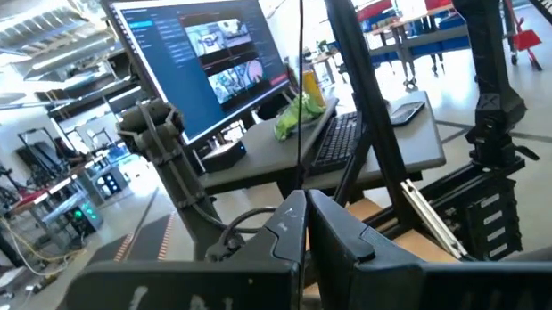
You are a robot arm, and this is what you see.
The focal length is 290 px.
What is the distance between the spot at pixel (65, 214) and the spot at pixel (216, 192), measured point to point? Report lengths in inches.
Estimated: 170.8 inches.
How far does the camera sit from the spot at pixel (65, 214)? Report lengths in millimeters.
Estimated at 4077 millimeters.
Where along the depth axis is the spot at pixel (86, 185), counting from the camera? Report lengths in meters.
That's 4.979 meters.
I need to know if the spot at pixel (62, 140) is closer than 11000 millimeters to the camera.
Yes.
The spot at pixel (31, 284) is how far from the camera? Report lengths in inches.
Looks like 125.8 inches.
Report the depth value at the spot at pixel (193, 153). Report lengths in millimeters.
Around 903 millimeters.
